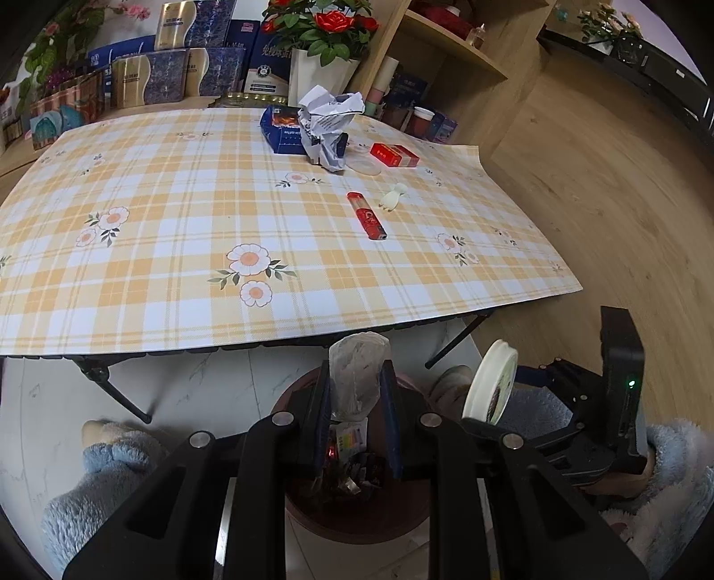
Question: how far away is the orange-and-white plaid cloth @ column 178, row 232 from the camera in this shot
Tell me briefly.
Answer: Depth: 22 cm.

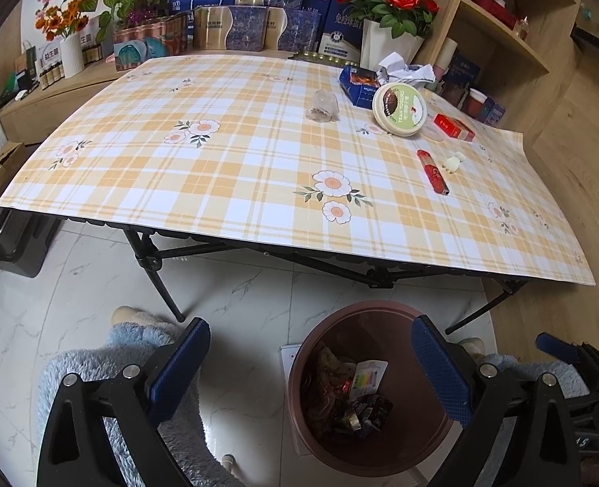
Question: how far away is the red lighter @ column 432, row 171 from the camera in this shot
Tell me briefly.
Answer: Depth: 29 cm.

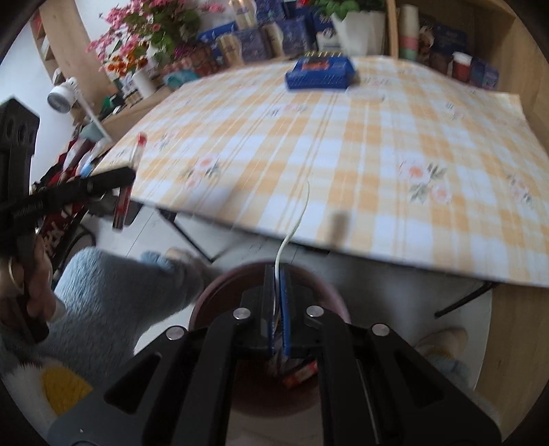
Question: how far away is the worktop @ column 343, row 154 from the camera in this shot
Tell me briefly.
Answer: Depth: 23 cm.

